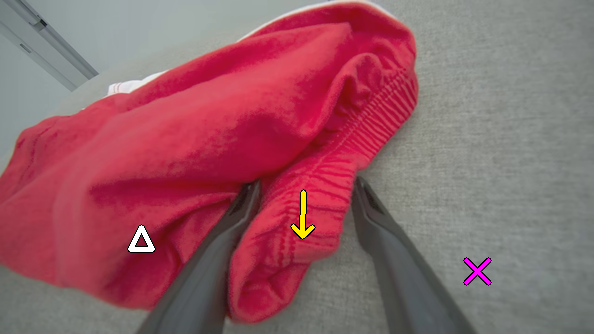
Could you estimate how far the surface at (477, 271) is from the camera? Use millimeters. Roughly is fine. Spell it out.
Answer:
Sixty-seven millimetres
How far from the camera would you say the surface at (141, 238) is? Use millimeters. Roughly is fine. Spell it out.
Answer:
Eighty-six millimetres
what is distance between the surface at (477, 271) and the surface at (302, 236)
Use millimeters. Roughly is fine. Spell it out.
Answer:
Fifty-four millimetres
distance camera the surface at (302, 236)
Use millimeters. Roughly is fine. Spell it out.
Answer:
Seventy-six millimetres
